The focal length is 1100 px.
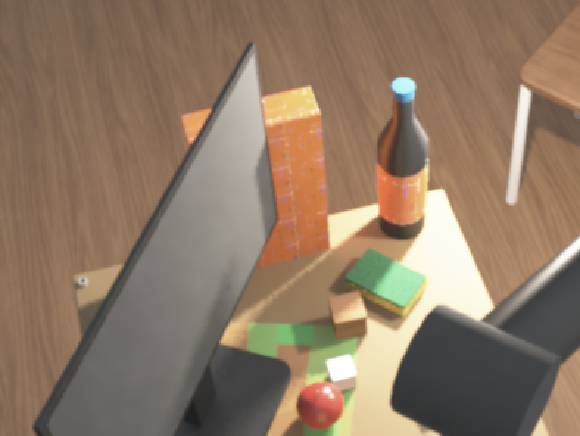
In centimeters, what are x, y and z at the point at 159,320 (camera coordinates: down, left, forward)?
(11.8, 14.9, 127.9)

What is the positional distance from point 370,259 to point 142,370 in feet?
1.730

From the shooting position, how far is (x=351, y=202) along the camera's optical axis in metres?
2.969

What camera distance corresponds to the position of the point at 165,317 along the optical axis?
50.94 inches

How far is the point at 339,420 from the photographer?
154.5 centimetres

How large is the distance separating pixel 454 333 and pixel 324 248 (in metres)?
0.912

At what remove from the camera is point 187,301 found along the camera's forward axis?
1.351 metres

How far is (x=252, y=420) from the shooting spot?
1546 millimetres

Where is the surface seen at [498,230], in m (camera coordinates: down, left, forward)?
(0.032, -0.548, 2.871)

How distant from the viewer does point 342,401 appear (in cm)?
151.8

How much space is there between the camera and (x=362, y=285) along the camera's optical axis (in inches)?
65.37

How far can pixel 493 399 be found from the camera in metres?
0.795

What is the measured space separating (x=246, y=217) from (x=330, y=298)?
21.2 centimetres

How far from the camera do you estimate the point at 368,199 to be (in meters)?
2.971

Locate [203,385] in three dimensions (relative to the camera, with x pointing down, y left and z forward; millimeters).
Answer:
(228, 117, 1513)
